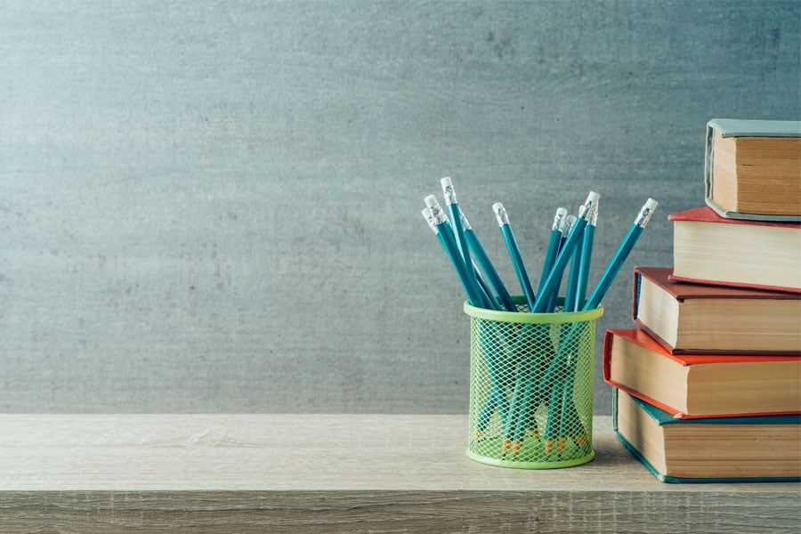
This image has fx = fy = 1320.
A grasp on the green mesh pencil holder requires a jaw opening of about 8 cm.
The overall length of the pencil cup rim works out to 9 cm.
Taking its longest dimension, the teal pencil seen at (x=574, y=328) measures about 18 cm.
